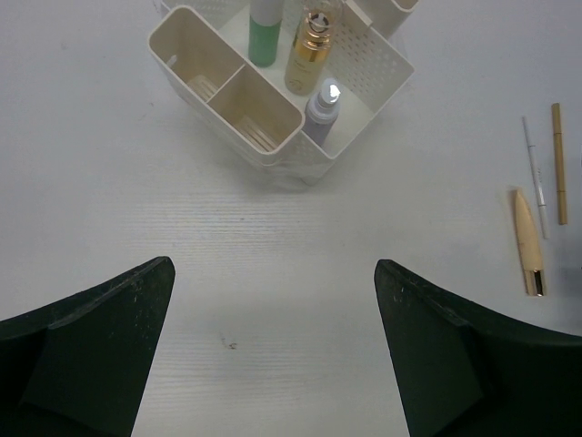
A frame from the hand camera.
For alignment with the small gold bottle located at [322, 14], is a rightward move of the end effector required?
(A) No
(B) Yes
B
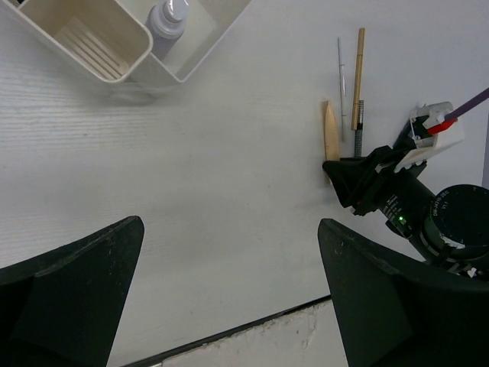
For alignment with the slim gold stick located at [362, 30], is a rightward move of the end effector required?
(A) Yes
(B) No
A
